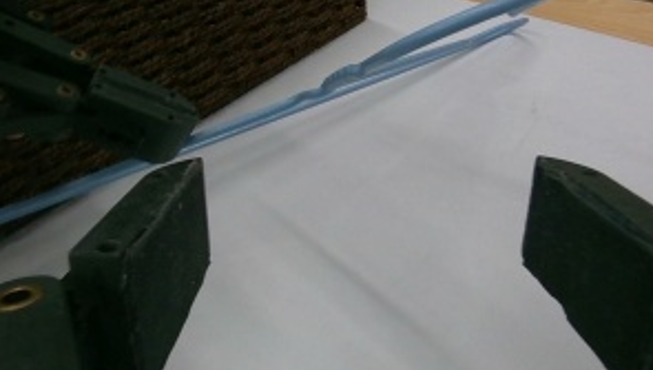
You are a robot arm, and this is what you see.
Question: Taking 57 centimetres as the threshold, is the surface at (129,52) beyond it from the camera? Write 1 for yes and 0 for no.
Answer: 0

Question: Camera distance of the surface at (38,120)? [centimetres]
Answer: 15.4 centimetres

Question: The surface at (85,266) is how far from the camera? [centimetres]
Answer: 6.8 centimetres

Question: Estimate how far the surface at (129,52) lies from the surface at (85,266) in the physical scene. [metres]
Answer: 0.240 metres

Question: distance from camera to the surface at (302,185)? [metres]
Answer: 0.273 metres

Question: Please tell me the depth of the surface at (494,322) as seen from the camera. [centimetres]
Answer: 19.8 centimetres

